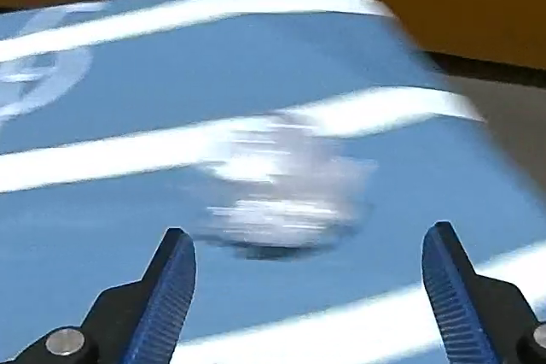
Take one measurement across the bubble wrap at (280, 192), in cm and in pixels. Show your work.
Physical size: about 6.2 cm
Edges: (247, 245), (319, 133)
Apparent size = sqrt((319 - 247)^2 + (245 - 133)^2) = 133 px
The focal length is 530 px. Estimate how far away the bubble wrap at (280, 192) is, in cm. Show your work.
Distance = focal length * physical size / apparent size = 530 * 6.2 / 133 = 24.7 cm
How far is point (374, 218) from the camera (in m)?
0.258
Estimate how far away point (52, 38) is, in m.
0.360
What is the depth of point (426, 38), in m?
1.184
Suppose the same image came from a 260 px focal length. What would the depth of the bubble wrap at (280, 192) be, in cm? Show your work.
Distance = focal length * physical size / apparent size = 260 * 6.2 / 133 = 12.1 cm
